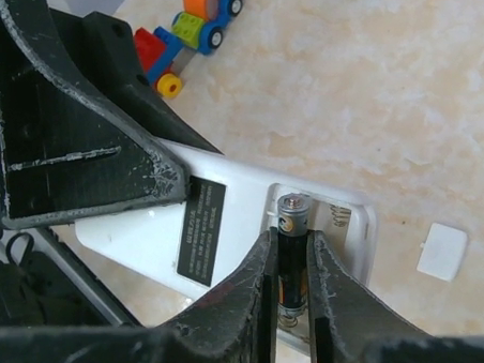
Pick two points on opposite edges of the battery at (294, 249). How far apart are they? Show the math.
Actual size ≈ 4.1 cm
Edge pixels: (294, 194), (294, 322)
Apparent size = 322 − 194 = 128 px
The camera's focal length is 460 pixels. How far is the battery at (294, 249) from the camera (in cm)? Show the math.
Distance from the camera = focal length × actual size / apparent size = 460 × 4.1 / 128 = 14.7 cm
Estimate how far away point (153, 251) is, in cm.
17.3
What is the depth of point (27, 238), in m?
0.55
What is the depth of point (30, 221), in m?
0.18
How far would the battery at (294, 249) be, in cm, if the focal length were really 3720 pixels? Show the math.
Distance from the camera = focal length × actual size / apparent size = 3720 × 4.1 / 128 = 119.2 cm
